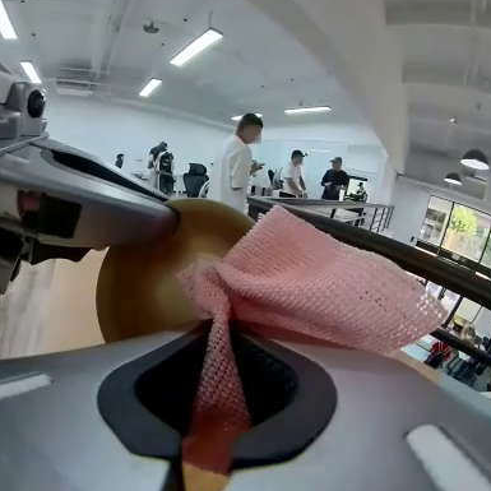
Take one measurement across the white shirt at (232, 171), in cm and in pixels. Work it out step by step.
True span ≈ 31.4 cm
Edge pixels: (212, 168), (251, 175)
Apparent span = sqrt((251 - 212)^2 + (175 - 168)^2) = 40 px
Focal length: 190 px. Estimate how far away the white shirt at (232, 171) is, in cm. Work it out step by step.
Distance from the camera = focal length * true span / apparent span = 190 * 31.4 / 40 = 149.2 cm
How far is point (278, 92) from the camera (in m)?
4.92
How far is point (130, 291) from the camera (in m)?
0.12
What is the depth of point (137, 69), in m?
4.03
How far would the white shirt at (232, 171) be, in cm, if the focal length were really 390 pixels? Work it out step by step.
Distance from the camera = focal length * true span / apparent span = 390 * 31.4 / 40 = 306.1 cm
